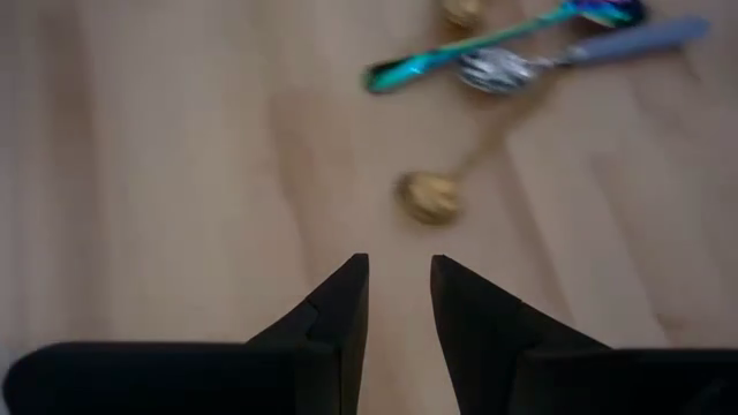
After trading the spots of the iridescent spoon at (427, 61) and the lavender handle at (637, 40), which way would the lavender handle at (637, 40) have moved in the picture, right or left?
left

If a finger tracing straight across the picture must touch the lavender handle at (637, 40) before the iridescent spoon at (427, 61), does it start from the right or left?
right

